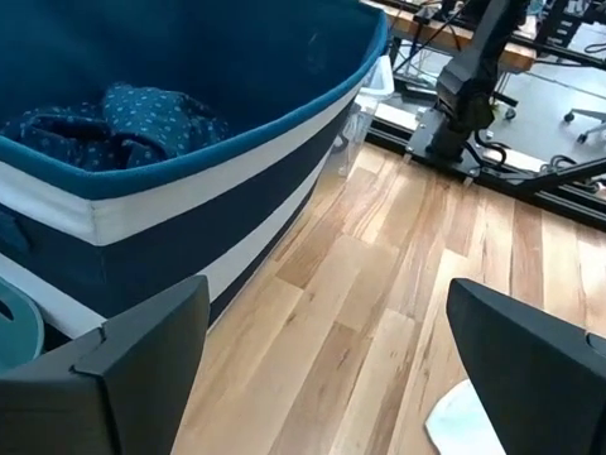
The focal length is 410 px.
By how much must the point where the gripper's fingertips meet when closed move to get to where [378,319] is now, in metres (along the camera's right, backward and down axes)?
(0.080, -0.365, 0.086)

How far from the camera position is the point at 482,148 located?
0.784 m

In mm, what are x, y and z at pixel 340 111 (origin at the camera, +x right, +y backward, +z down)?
(28, -319, -89)

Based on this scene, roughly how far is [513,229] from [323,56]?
421 mm

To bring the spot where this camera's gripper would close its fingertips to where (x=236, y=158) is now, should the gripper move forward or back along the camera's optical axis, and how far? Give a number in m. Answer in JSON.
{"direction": "forward", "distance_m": 0.095}

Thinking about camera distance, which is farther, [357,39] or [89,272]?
[357,39]

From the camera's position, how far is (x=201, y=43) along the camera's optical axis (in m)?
0.517

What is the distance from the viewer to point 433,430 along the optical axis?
14.93 inches

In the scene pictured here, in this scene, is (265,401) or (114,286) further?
(265,401)

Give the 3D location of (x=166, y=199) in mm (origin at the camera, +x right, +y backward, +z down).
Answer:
(-61, -181, -13)

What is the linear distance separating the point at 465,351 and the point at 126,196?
0.133m

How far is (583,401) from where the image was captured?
63mm

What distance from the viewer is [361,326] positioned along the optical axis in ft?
1.518

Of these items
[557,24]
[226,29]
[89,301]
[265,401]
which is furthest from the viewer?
[557,24]

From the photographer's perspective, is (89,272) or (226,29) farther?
(226,29)

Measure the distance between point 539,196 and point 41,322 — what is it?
767 mm

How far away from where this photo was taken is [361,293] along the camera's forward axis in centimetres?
50.0

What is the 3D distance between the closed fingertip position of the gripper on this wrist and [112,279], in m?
0.131

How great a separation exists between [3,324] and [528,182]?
0.777m

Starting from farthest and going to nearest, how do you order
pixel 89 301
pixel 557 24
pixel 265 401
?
pixel 557 24
pixel 265 401
pixel 89 301

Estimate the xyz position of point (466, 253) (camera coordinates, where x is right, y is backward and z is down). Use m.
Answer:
(0.236, -0.598, 0.038)

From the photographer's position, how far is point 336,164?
2.280ft

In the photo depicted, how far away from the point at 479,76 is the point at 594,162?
0.241 meters

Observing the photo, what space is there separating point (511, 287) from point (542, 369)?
546 mm

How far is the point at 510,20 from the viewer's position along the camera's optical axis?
1.924 feet

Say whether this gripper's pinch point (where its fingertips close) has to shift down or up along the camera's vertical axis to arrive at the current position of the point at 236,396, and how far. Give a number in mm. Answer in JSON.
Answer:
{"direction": "down", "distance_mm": 136}

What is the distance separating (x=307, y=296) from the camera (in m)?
0.483
